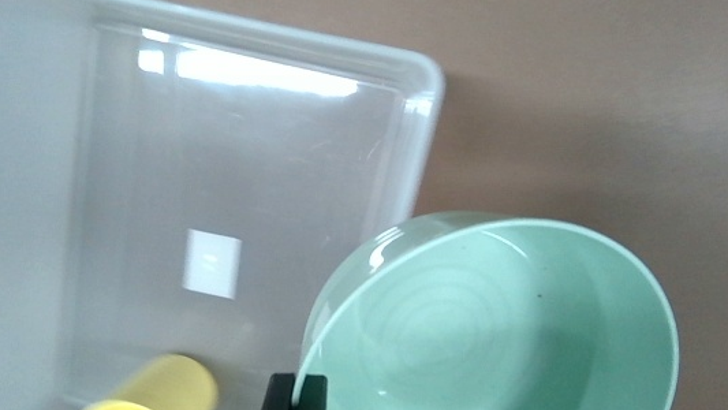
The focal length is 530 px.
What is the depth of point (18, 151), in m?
0.321
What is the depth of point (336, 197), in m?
0.357
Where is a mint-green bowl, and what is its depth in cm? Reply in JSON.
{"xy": [504, 345], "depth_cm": 20.6}
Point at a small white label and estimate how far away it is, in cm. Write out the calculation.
Location: (212, 253)
Edges: (208, 292), (215, 234)
Apparent span = √((215 − 208)² + (292 − 234)²) = 58 px
Real span ≈ 4.4 cm
Depth = focal length × real span / apparent span = 530 × 4.4 / 58 = 40.2 cm
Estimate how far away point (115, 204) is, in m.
0.378
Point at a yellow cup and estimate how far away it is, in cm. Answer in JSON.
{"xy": [164, 406], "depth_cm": 32.4}
